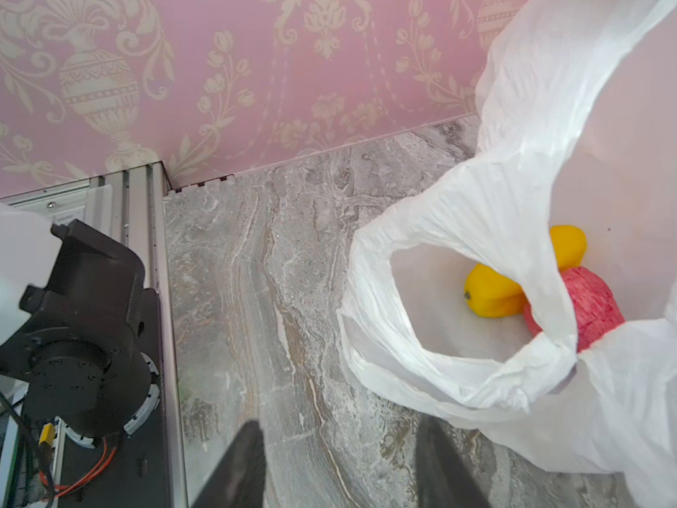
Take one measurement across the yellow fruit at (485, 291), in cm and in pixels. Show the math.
Actual size ≈ 5.5 cm
Opposite edges: (466, 281), (521, 312)
Size in the image = sqrt((521 - 466)^2 + (312 - 281)^2) = 63 px
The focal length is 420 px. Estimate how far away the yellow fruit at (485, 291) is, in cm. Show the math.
Depth = focal length * actual size / size in the image = 420 * 5.5 / 63 = 36.7 cm
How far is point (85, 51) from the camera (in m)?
0.46
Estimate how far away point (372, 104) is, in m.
0.64
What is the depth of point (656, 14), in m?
0.14
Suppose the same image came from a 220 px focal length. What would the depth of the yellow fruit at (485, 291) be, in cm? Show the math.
Depth = focal length * actual size / size in the image = 220 * 5.5 / 63 = 19.2 cm
